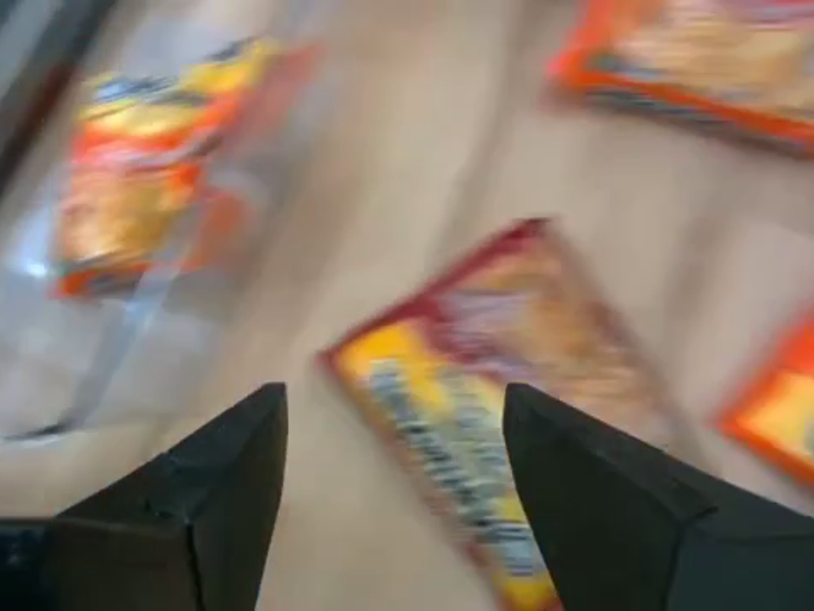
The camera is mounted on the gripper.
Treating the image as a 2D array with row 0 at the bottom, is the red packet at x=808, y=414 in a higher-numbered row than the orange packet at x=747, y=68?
No

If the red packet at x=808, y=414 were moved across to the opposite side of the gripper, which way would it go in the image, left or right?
Left

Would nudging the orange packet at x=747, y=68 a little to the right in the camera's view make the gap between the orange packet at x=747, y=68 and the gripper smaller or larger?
Larger

